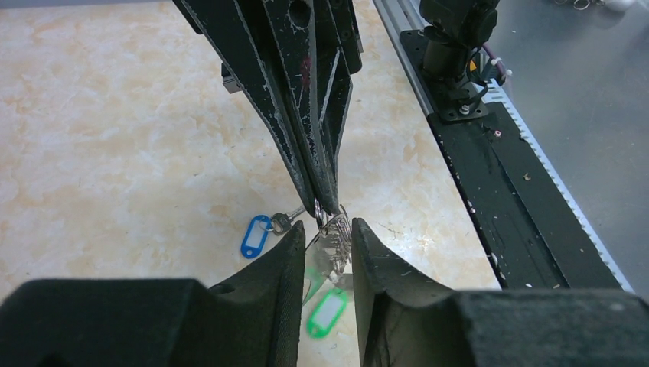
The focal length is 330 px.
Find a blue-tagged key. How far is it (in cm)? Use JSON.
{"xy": [260, 227], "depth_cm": 35.3}
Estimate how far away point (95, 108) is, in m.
0.43
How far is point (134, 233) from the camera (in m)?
0.34
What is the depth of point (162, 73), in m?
0.47
